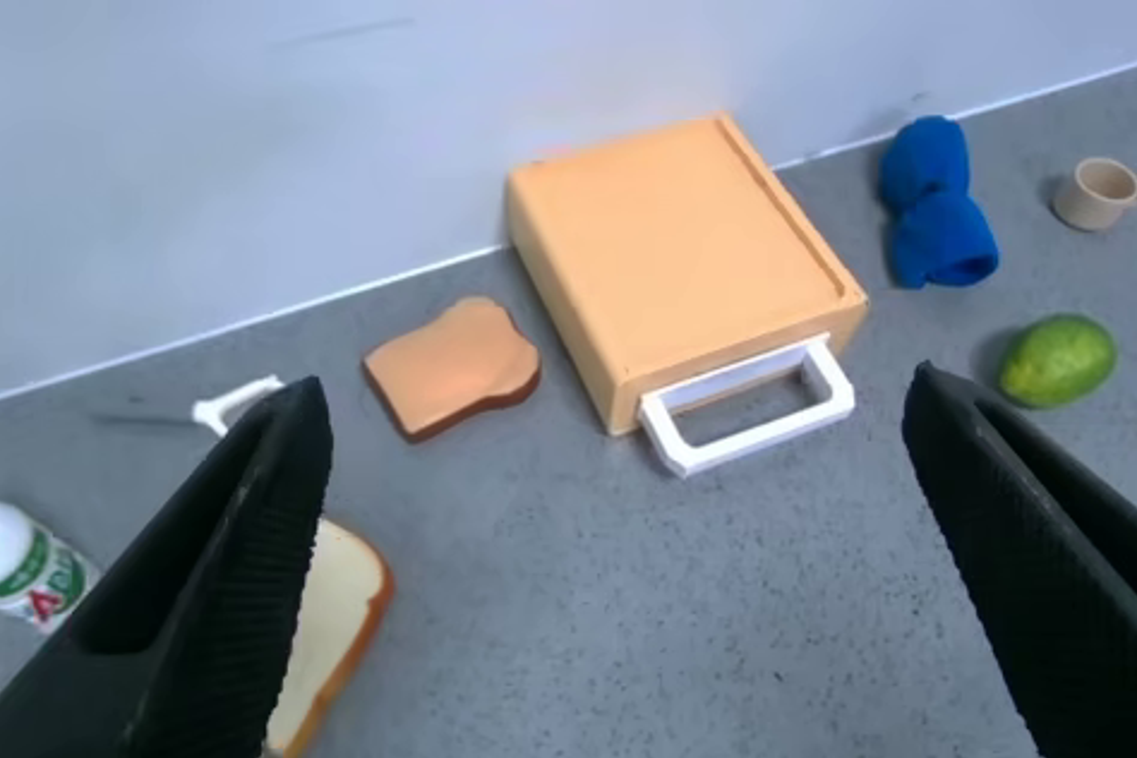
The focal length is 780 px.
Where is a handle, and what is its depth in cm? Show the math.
Position in the image: (807, 356)
Opposite edges: (732, 365), (762, 446)
Size in the image = √((762 − 732)² + (446 − 365)²) = 86 px
True size ≈ 6.2 cm
Distance from the camera = focal length × true size / size in the image = 780 × 6.2 / 86 = 56.2 cm
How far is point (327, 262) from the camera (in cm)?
59.9
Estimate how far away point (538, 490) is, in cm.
55.0
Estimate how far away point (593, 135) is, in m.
0.602
